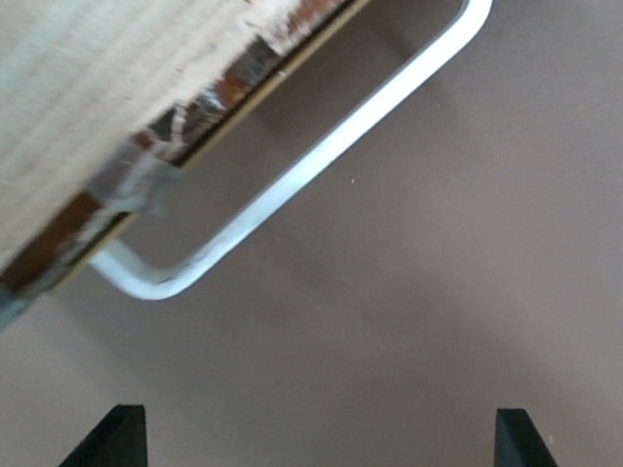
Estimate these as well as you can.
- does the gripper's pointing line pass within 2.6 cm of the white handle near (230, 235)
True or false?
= false
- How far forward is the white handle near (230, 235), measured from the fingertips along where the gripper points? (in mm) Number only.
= 52
